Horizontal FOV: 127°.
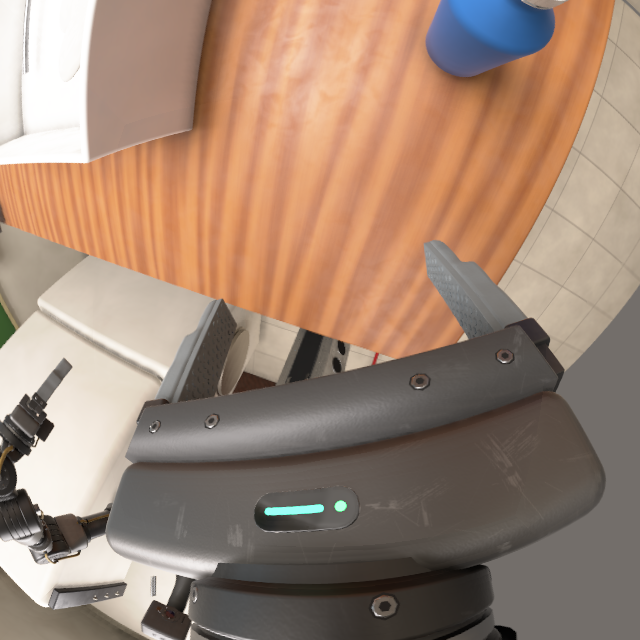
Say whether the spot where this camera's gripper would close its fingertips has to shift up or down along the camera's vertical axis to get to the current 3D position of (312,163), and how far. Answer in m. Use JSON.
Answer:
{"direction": "up", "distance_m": 0.192}

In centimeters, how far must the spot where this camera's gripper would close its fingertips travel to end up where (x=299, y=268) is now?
32.5

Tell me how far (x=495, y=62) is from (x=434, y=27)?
6.9cm

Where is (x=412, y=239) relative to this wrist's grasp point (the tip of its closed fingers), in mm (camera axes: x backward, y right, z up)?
(-237, 130, 97)

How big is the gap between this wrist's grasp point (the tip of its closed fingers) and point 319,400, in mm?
96

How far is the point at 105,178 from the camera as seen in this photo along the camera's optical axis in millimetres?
418

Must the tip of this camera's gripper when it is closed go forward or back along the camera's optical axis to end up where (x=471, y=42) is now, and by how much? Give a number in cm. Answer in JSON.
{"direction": "back", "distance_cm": 3.7}

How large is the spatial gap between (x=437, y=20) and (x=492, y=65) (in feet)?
0.20

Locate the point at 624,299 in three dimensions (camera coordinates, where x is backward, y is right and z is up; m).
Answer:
(-1.044, 1.842, 0.124)

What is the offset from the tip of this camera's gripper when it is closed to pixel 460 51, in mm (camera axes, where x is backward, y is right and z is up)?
(9, 113, 201)

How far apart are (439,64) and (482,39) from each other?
0.15m

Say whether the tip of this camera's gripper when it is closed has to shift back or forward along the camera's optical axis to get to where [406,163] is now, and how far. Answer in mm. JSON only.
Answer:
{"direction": "forward", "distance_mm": 169}

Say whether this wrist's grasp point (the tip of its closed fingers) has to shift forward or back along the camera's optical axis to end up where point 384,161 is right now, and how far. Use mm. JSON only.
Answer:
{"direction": "forward", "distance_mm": 175}

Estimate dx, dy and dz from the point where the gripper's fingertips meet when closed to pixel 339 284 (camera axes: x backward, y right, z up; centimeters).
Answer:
(-31.8, 3.0, 4.0)

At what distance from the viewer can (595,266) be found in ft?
3.35

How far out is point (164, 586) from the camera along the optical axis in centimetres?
129.2

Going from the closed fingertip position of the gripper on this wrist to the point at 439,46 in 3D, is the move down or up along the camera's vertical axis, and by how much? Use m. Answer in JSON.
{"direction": "up", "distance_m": 0.237}

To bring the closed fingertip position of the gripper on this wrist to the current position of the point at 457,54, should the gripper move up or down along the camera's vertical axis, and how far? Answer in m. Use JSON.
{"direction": "up", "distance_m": 0.210}

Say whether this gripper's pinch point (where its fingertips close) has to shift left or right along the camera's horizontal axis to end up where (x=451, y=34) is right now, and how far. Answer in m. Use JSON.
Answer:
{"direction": "right", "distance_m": 0.098}

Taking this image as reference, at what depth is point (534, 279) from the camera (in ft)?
3.94
